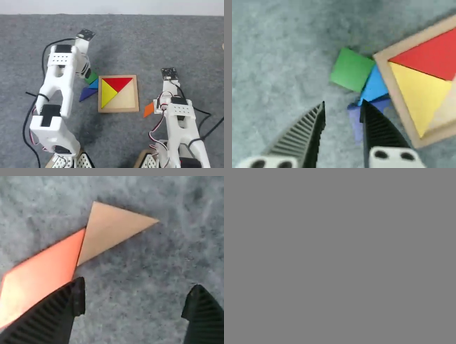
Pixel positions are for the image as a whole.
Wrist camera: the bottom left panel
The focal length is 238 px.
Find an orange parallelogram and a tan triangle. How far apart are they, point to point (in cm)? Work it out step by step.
Orange parallelogram: at (38, 278), depth: about 12.4 cm
Tan triangle: at (109, 229), depth: about 12.1 cm
Offset across the image: about 4.5 cm
Depth offset = 12.4 - 12.1 = 0.3 cm
Distance = sqrt(offset across the image^2 + depth offset^2) = sqrt(4.5^2 + 0.3^2) = 4.5 cm
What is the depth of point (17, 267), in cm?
12.4
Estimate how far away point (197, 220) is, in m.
0.129
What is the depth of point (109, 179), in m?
0.124
